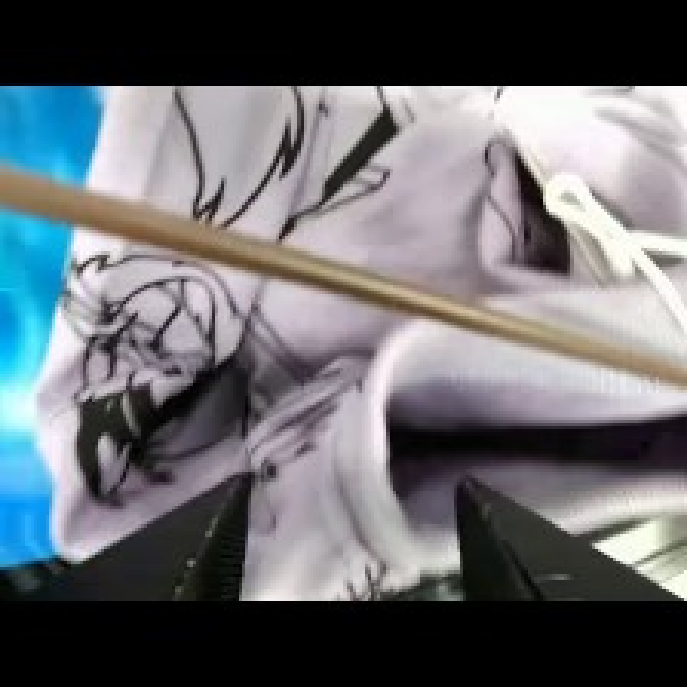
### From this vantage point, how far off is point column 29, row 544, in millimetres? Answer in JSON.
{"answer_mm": 291}

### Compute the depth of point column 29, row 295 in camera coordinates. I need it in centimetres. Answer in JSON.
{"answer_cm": 27.4}

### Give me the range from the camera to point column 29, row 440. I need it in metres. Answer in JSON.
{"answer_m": 0.284}

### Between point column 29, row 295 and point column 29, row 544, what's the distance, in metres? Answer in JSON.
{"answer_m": 0.099}

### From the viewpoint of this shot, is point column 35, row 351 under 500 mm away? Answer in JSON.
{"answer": true}

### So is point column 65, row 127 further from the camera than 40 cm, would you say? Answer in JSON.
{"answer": false}

